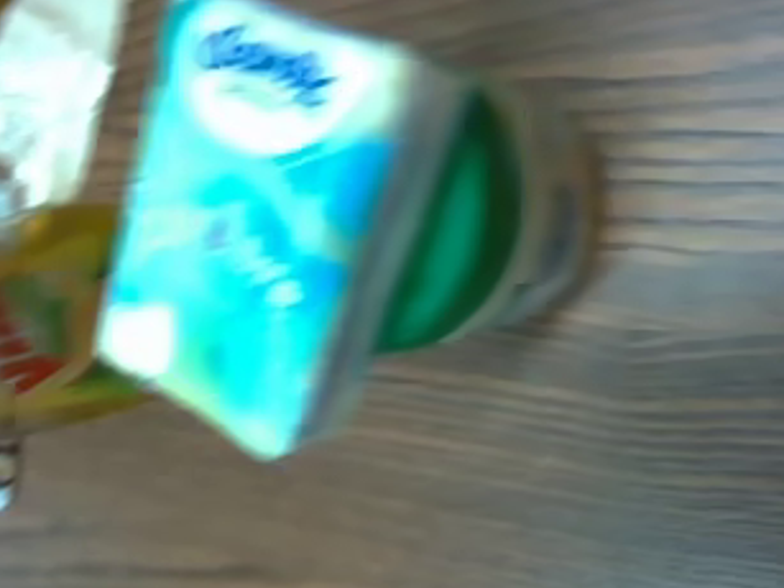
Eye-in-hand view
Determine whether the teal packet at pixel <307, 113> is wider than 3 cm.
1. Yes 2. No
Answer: 1
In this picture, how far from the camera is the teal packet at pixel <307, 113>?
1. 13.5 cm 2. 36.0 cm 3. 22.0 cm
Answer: 1
